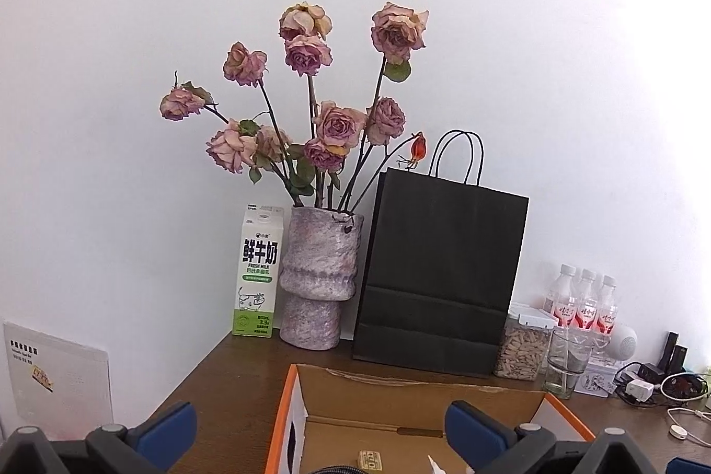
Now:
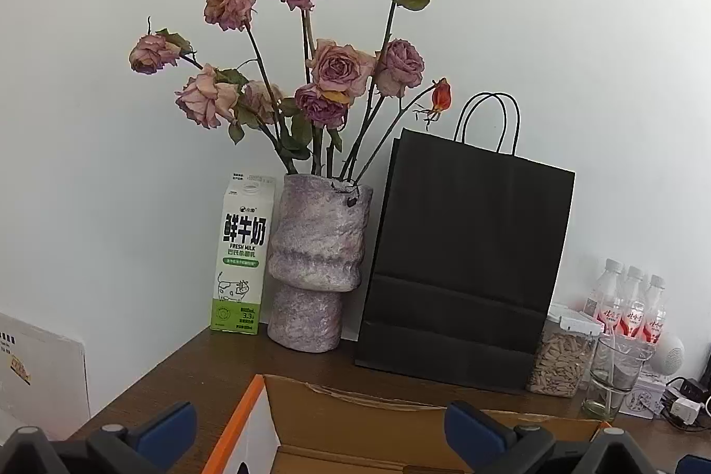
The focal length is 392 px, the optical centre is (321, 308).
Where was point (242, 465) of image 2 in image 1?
[293, 423]
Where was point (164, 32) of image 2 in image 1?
[189, 85]
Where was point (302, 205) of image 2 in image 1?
[308, 232]
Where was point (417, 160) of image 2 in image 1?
[399, 192]
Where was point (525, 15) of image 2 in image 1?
[492, 56]
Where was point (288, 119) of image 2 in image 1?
[295, 161]
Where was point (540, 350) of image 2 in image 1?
[503, 342]
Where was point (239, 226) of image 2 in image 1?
[255, 249]
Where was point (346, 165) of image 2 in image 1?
[343, 200]
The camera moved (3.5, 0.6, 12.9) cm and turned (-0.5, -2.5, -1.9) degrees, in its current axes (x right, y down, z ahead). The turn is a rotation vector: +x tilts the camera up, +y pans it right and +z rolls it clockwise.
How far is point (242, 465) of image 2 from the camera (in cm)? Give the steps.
Same point in image 1: (293, 423)
Lens distortion: too large to triangulate
Estimated depth ≈ 23.0 cm
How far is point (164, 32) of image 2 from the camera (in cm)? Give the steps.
Same point in image 1: (189, 85)
Lens distortion: too large to triangulate
Estimated depth ≈ 39.2 cm
